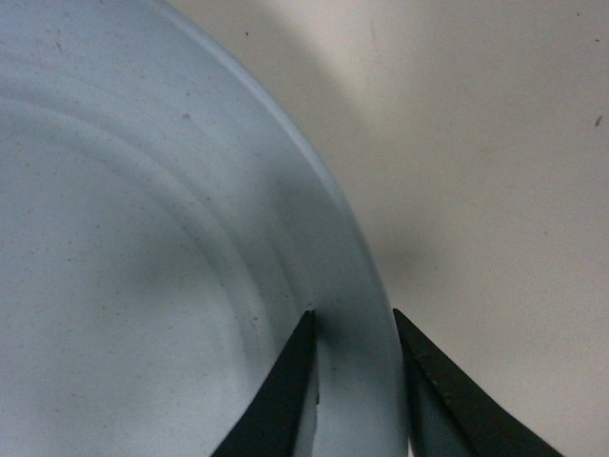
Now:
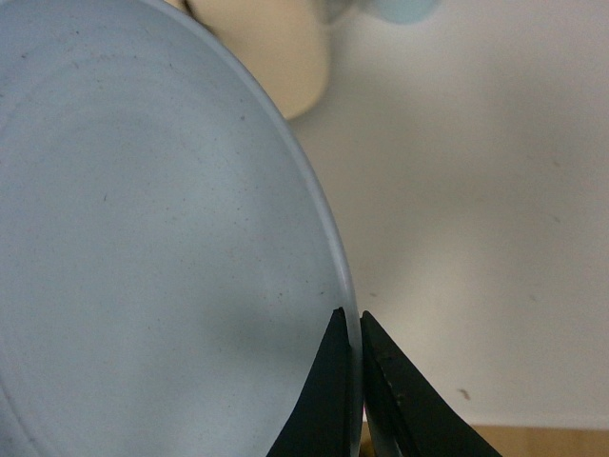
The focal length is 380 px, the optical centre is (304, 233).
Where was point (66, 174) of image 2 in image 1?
out of view
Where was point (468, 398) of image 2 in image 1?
out of view
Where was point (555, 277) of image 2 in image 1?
out of view
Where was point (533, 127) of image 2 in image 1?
out of view
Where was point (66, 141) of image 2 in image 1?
out of view
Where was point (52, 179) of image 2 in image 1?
out of view
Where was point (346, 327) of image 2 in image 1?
on the gripper
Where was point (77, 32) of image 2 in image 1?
out of view
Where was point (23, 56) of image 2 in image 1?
out of view
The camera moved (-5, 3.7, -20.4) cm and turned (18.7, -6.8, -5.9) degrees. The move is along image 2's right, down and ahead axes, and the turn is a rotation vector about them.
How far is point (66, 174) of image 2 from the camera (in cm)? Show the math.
Match in image 1: out of view, so can't triangulate
Estimated depth: about 13.8 cm
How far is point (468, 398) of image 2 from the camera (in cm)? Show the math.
Match in image 1: out of view, so can't triangulate
Estimated depth: about 26.2 cm
